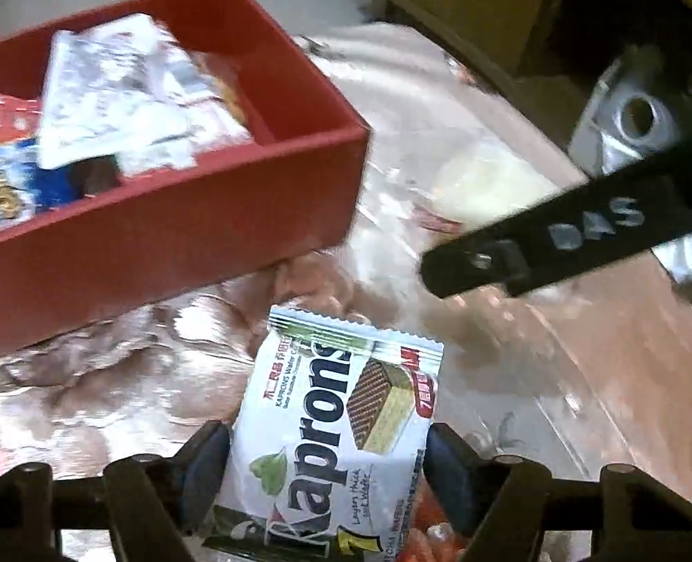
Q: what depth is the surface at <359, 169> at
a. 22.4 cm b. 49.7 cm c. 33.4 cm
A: a.
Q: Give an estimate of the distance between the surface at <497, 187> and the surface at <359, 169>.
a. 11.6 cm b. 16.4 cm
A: a.
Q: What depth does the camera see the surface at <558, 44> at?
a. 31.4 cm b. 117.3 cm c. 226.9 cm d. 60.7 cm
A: d.
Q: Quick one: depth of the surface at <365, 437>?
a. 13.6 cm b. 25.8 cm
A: a.
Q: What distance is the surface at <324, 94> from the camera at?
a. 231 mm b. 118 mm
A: a.
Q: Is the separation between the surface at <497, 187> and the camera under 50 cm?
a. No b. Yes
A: b.
